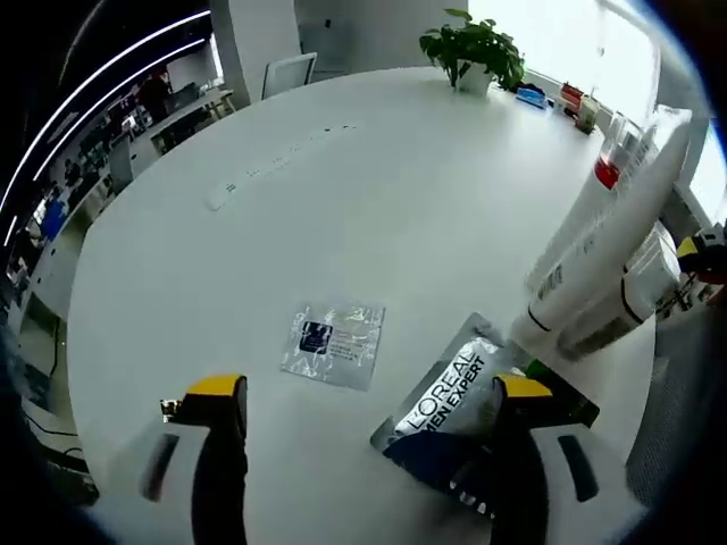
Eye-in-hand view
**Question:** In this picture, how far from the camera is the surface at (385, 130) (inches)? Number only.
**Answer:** 14.5

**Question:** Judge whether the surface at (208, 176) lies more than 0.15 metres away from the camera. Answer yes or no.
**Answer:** yes

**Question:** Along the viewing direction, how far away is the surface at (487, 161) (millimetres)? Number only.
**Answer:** 303

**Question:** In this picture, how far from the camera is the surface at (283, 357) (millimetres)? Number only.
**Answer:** 161

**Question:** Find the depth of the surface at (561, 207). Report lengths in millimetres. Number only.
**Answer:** 245

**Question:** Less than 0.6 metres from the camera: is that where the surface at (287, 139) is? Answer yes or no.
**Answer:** yes

